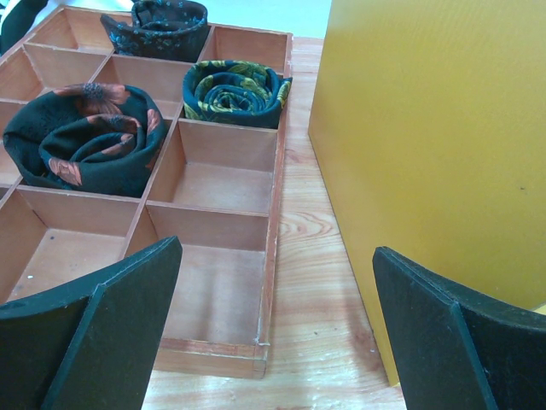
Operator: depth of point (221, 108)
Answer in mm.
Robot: It's 260 mm away.
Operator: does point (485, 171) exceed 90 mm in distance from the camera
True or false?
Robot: true
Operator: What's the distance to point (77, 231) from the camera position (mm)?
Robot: I'd estimate 246 mm.
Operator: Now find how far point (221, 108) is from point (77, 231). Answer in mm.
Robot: approx 143 mm
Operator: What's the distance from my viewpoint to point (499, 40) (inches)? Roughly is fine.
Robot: About 4 in from the camera.
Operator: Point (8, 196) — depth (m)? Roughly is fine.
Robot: Approximately 0.21 m.
